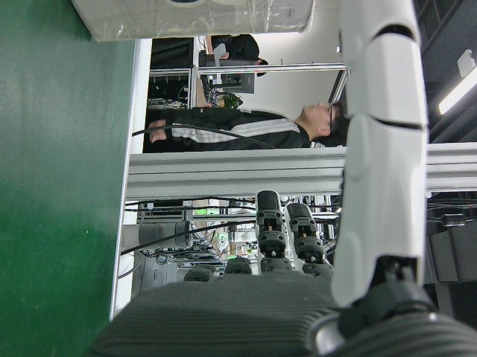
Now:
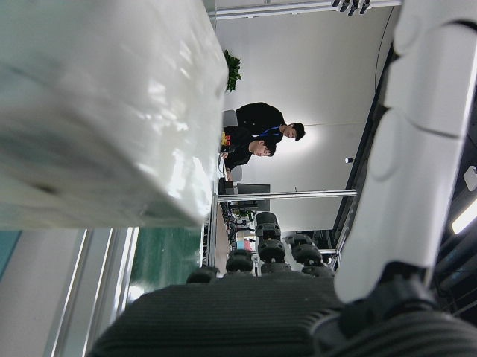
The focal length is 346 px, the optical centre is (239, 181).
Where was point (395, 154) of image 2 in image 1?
moved
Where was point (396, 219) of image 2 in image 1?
moved
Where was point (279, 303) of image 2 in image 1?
on the gripper
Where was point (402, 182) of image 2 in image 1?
moved
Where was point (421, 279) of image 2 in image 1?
on the gripper
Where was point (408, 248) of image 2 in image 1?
moved
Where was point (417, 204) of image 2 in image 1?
moved
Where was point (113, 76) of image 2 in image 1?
out of view
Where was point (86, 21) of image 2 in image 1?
out of view
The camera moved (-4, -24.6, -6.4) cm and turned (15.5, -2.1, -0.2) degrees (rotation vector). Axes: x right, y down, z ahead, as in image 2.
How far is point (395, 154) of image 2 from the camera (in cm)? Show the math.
Same point in image 1: it moved, so can't triangulate
Estimated depth ≈ 9.4 cm
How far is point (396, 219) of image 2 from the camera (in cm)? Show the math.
Same point in image 1: it moved, so can't triangulate
Estimated depth ≈ 9.1 cm
